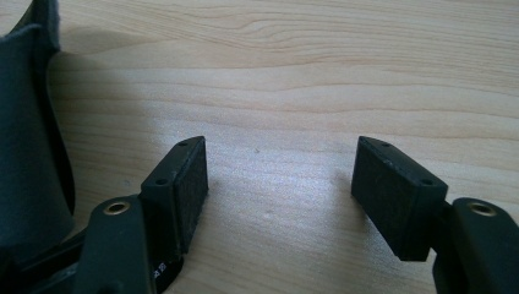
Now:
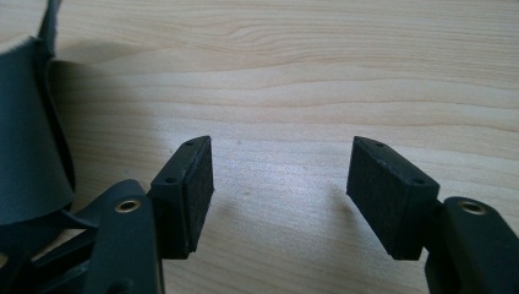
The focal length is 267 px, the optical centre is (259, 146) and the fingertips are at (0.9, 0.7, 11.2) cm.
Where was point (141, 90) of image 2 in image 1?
[143, 87]
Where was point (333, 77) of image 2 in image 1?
[357, 81]
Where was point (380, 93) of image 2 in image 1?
[408, 101]
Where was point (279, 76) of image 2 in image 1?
[299, 77]
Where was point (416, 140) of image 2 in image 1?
[451, 154]
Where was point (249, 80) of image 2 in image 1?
[265, 80]
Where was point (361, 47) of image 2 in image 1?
[385, 48]
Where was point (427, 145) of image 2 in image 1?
[463, 160]
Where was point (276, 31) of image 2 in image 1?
[292, 26]
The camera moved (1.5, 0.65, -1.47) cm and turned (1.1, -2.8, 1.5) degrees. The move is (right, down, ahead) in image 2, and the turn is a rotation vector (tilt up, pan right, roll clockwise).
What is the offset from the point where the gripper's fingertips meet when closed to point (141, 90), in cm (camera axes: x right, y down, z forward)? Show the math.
Match in image 1: (143, 87)
Lens distortion: small
Without the rotation = (143, 87) rotated by (-1.1, 2.8, -1.5) degrees = (157, 96)
Parallax in x = 157 − 141 = 16 px
Pixels from centre = 157 − 259 = -102 px
Depth = (focal length × move right − pixels from centre × move ahead) / parallax = (267 × 1.5 − (-102) × (-1.47)) / 16 = (400.5 − 149.94) / 16 = 250.56 / 16 = 15.7 cm
Right of the camera = (x − centre x) × depth / focal length = (141 − 259) × 15.7 / 267 = -6.9 cm
Down from the camera = (y − centre y) × depth / focal length = (90 − 146) × 15.7 / 267 = -3.3 cm
Offset = (right, down, depth) − fingertips = (-6.9, -3.3, 15.7) − (0.9, 0.7, 11.2) = (-7.8, -4.0, 4.5) cm
Between the fingers? no
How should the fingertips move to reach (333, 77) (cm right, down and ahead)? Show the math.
Match in image 1: (357, 81)
Lens distortion: small
Without the rotation = (357, 81) rotated by (-1.1, 2.8, -1.5) degrees = (370, 82)
Parallax in x = 370 − 333 = 37 px
Pixels from centre = 370 − 259 = 111 px
Depth = (focal length × move right − pixels from centre × move ahead) / parallax = (267 × 1.5 − 111 × (-1.47)) / 37 = (400.5 − (-163.17)) / 37 = 563.67 / 37 = 15.2 cm
Right of the camera = (x − centre x) × depth / focal length = (333 − 259) × 15.2 / 267 = 4.2 cm
Down from the camera = (y − centre y) × depth / focal length = (77 − 146) × 15.2 / 267 = -3.9 cm
Offset = (right, down, depth) − fingertips = (4.2, -3.9, 15.2) − (0.9, 0.7, 11.2) = (3.3, -4.6, 4.0) cm
Between the fingers? no
